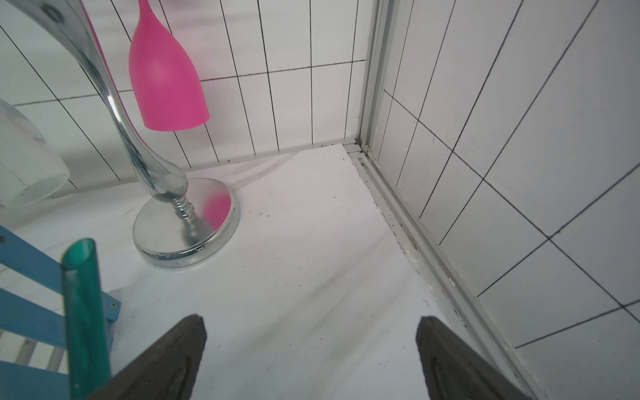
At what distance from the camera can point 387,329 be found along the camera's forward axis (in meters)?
0.244

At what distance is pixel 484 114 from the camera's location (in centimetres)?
25.2

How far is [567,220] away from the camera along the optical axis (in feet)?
0.644

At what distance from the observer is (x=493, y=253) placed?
10.67 inches

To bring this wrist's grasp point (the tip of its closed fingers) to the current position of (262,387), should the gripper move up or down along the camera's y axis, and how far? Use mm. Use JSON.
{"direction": "down", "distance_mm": 118}

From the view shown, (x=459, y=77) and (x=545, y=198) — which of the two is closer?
(x=545, y=198)

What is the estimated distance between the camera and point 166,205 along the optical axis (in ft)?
1.131

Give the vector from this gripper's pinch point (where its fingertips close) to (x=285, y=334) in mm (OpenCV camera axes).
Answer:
(-29, 86, 149)

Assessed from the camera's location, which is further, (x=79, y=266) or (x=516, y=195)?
(x=516, y=195)

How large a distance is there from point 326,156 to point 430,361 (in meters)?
0.390

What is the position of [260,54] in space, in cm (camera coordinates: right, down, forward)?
(-8.7, -22.8, 37.6)

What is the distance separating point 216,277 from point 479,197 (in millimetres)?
345

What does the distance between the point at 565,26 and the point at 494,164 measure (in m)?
0.116

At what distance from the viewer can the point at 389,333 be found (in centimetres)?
24.2

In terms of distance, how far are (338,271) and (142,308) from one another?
0.791 ft

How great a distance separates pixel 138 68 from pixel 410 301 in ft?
1.320

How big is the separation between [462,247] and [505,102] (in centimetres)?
17.8

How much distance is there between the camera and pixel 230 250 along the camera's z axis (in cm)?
31.6

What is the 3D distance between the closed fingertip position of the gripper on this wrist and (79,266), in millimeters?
115

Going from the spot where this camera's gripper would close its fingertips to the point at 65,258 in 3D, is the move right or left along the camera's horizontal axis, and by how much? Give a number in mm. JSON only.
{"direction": "left", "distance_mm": 120}

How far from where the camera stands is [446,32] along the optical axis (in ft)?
0.919

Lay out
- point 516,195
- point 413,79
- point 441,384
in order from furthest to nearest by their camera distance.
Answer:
point 413,79 → point 516,195 → point 441,384

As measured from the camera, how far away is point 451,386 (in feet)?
0.256

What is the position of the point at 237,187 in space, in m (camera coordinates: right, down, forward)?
(-0.133, -0.021, 0.399)

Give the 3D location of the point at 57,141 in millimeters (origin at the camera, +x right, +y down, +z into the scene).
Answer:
(-441, -94, 386)

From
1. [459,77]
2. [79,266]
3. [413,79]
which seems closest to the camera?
[79,266]

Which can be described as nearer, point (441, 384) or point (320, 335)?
point (441, 384)
